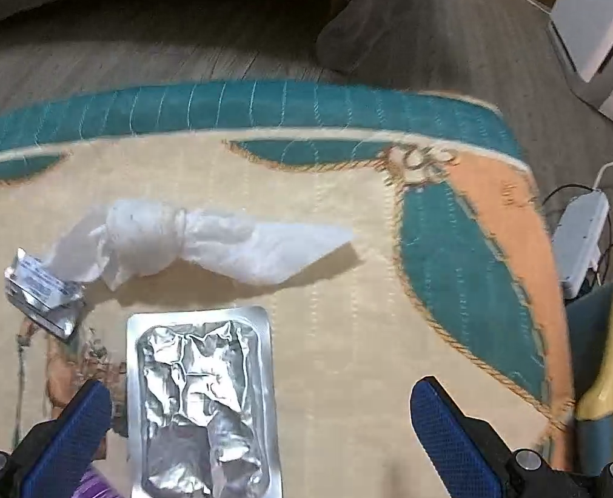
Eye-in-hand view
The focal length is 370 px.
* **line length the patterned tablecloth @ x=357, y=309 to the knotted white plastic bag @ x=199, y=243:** 7.9 cm.
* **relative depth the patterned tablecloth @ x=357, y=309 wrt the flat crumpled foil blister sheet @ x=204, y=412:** 3.0 cm.
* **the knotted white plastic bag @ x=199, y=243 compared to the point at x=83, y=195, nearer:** The knotted white plastic bag @ x=199, y=243.
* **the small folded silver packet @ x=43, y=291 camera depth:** 15.6 cm.
